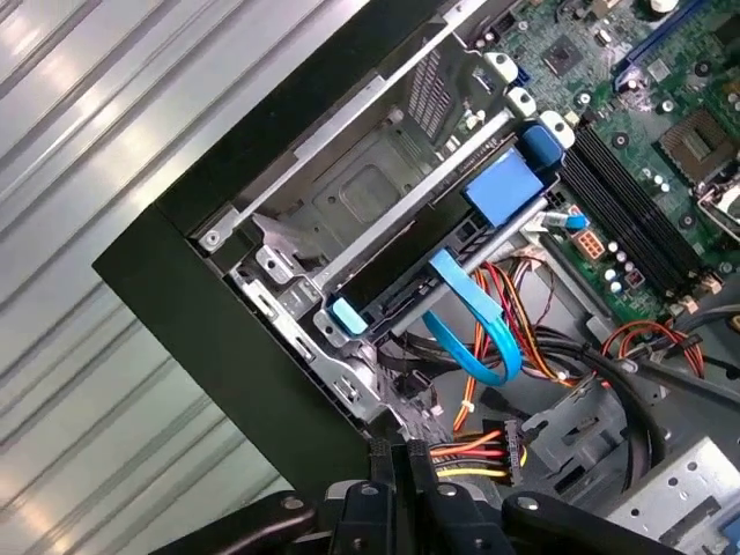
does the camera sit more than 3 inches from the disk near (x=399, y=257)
Yes
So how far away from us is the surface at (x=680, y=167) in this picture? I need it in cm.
31.9 centimetres from the camera.
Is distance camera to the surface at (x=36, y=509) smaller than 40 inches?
Yes
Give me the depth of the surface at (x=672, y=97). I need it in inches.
The surface at (x=672, y=97) sits about 12.5 inches away.
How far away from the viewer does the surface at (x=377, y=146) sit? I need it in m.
Roughly 0.337 metres from the viewpoint.
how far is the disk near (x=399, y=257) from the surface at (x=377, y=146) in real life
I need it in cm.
Straight line: 17.1 centimetres.
